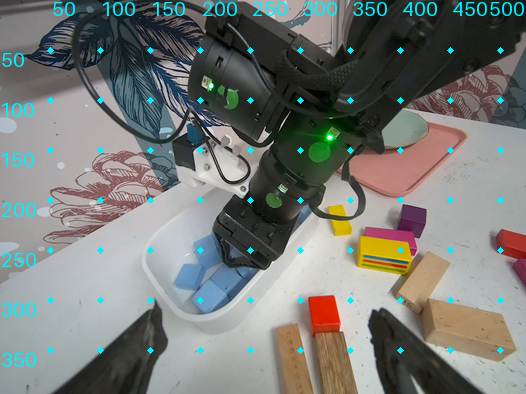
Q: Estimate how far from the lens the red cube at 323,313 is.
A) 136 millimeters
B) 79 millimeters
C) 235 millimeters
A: C
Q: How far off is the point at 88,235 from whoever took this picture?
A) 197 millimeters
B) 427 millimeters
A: B
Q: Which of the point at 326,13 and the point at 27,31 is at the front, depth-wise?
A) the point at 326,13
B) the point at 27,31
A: B
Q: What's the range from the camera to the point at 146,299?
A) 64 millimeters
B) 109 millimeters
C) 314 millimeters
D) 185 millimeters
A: C
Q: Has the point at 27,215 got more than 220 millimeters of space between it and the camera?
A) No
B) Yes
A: B
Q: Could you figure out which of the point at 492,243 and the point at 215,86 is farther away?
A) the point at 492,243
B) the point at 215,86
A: A
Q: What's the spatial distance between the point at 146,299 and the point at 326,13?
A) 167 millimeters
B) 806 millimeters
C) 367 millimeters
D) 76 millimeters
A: B
